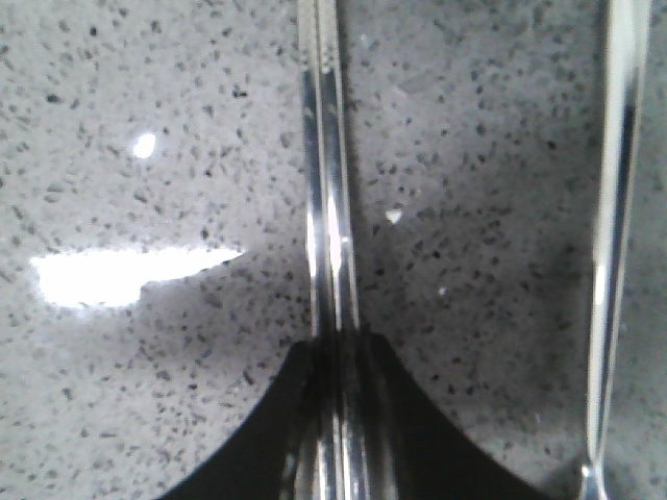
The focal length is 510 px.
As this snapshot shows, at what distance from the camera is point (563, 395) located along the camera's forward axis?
128 millimetres

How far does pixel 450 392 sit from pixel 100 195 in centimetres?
9.6

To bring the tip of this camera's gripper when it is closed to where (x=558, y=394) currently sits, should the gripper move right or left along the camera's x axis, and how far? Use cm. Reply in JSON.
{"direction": "right", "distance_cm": 5.3}

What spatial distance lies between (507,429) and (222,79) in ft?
0.355

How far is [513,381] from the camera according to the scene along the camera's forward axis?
0.127 m

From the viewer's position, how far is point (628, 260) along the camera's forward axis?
0.397 ft

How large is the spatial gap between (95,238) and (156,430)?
5.1cm

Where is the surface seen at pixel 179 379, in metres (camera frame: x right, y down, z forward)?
(-0.037, 0.035, 0.127)

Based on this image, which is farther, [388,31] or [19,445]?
[19,445]

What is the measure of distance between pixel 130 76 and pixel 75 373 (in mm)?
72

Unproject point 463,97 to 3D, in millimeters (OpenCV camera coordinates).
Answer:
(29, -31, 113)

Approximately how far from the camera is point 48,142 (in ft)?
0.377

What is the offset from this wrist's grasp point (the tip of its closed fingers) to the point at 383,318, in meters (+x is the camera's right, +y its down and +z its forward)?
(0.010, -0.013, 0.007)

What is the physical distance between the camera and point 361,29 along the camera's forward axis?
11.0cm

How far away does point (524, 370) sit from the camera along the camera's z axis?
126mm

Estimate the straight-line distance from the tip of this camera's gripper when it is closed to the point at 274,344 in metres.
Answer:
0.020

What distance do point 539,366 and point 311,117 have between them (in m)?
0.081

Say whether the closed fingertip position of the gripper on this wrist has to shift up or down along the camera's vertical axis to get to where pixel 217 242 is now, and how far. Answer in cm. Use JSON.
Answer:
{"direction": "up", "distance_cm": 3.1}

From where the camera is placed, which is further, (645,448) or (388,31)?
(645,448)

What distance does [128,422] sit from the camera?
0.425 ft

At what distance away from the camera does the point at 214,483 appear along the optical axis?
65 millimetres

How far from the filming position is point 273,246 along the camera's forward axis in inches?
4.72

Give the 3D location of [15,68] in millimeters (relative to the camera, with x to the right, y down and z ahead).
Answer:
(-68, -37, 112)

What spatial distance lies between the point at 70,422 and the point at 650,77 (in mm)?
158
